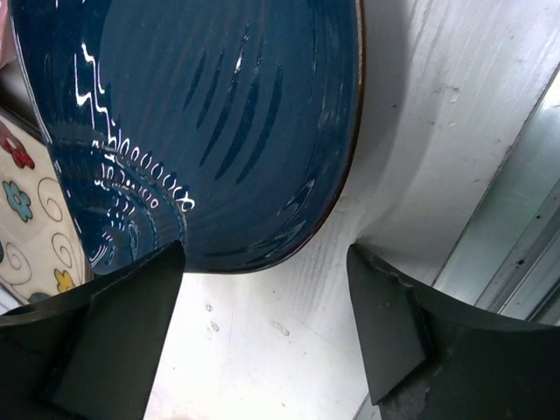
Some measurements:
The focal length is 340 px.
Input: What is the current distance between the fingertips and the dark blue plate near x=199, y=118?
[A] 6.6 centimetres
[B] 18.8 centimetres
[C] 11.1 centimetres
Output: [A]
